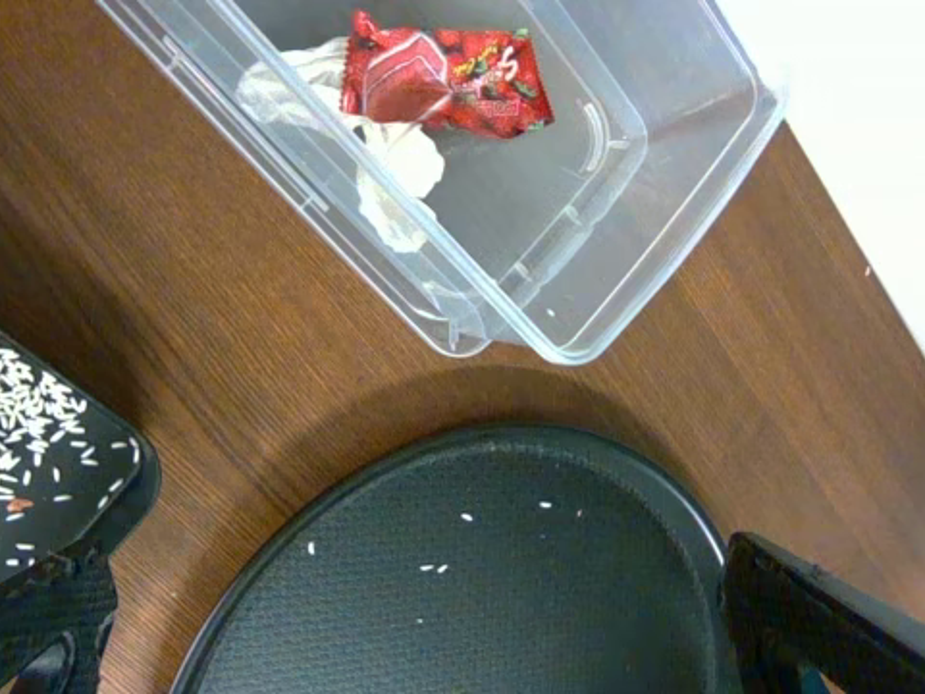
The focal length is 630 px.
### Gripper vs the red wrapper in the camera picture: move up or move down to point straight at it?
up

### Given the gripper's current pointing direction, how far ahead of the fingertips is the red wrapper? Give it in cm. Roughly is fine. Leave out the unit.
26

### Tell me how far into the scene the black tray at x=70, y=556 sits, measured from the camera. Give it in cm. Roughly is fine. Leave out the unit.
9

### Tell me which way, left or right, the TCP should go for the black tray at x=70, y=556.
left

